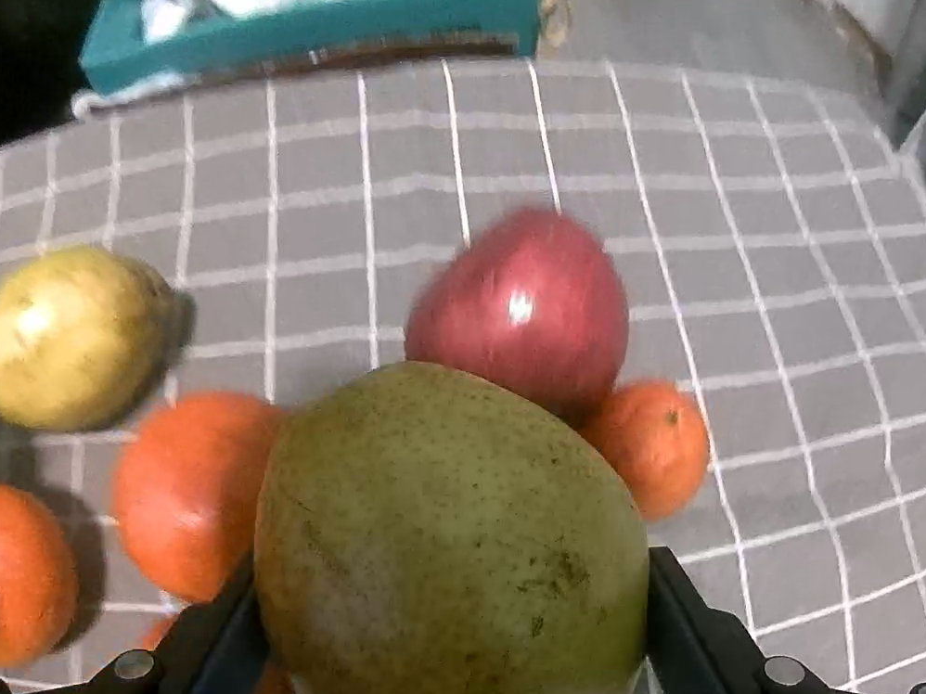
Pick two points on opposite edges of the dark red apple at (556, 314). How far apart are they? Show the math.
Actual size ≈ 5.7 cm
Opposite edges: (444, 270), (626, 341)
Apparent size = √((626 − 444)² + (341 − 270)²) = 195 px
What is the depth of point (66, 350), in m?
0.15
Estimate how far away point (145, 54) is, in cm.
29.8
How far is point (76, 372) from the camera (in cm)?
15.2
